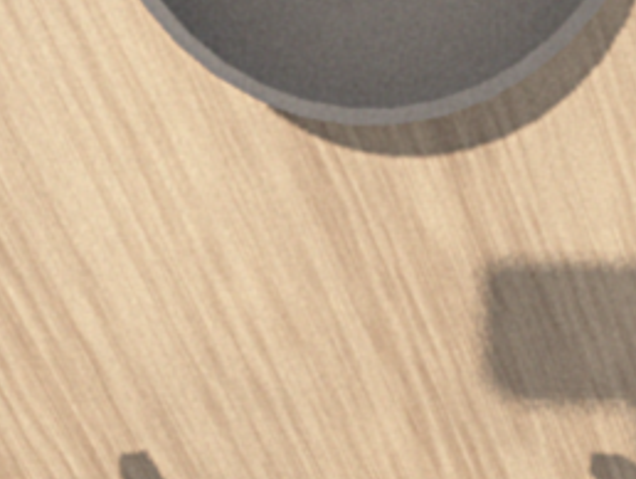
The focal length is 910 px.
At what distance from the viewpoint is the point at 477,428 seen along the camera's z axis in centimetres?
22.6

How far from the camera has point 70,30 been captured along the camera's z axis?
7.88 inches

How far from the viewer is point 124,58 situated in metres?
0.20

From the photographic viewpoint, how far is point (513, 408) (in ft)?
0.74

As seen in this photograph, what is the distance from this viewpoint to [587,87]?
20.3cm

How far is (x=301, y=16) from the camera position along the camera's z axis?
189 millimetres

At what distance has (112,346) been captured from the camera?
8.67 inches
